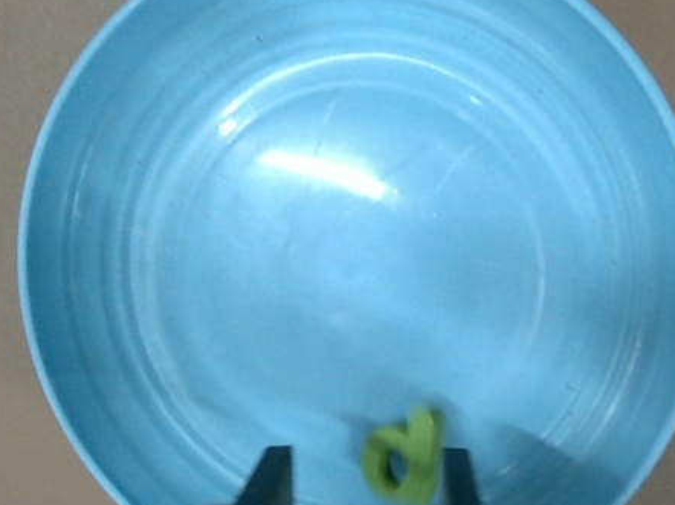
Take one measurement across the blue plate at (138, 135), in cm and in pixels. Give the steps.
Real size ≈ 19.8 cm
Edge pixels: (52, 405), (671, 110)
Size in pixels = √((671 - 52)² + (405 - 110)²) = 686 px
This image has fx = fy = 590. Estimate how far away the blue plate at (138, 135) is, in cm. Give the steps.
Distance = focal length × real size / size in pixels = 590 × 19.8 / 686 = 17.0 cm
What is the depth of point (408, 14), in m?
0.168
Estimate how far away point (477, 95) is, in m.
0.174
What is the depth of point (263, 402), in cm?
19.8
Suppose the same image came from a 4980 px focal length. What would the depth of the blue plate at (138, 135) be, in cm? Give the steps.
Distance = focal length × real size / size in pixels = 4980 × 19.8 / 686 = 143.7 cm
